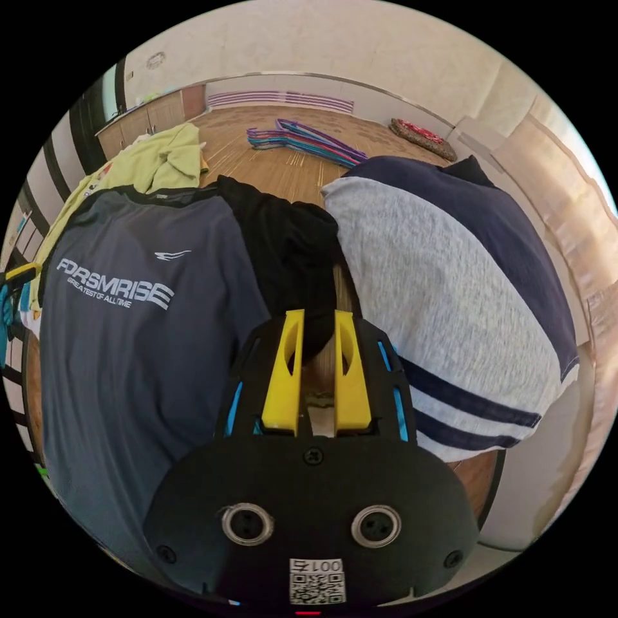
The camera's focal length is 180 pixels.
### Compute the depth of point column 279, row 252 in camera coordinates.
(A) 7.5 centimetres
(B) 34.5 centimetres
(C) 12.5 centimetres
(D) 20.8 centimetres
D

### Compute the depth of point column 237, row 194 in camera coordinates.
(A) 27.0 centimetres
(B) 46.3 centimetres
A

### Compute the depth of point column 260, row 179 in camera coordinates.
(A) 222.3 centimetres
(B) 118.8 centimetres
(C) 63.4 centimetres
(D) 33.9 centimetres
D

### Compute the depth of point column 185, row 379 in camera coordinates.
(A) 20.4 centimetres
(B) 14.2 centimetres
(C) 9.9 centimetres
B

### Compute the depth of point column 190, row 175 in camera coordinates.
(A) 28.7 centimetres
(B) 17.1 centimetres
A

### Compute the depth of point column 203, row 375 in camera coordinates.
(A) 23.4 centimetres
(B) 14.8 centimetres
B

